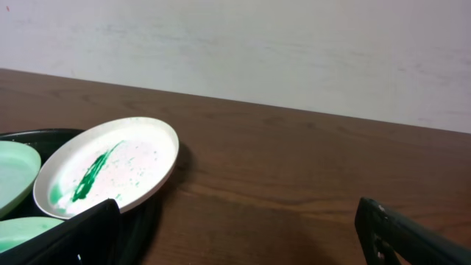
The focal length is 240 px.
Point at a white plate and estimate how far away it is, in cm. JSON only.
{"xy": [113, 164], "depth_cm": 33.3}
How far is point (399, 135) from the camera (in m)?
0.536
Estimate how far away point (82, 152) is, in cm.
35.1
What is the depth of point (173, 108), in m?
0.553
